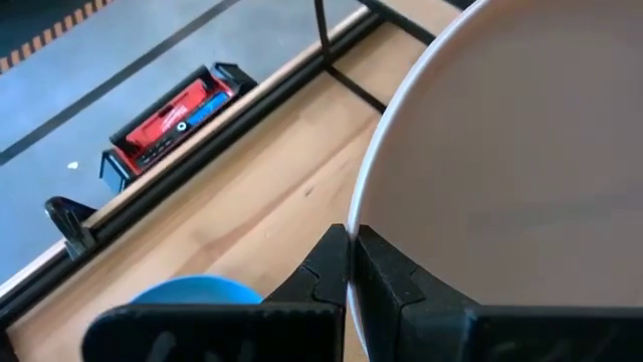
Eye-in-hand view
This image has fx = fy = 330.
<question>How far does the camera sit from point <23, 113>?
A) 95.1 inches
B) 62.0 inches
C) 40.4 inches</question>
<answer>B)</answer>
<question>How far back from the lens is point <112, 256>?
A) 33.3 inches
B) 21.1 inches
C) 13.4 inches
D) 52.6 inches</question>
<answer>C)</answer>
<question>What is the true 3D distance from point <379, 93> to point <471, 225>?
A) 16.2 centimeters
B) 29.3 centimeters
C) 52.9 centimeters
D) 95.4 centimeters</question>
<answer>B)</answer>
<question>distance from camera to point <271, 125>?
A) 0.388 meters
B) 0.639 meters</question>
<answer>A)</answer>
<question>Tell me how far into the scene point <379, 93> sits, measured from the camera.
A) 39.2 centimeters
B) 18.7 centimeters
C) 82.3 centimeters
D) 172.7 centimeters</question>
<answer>A)</answer>
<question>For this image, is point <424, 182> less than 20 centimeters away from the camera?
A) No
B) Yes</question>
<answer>B)</answer>
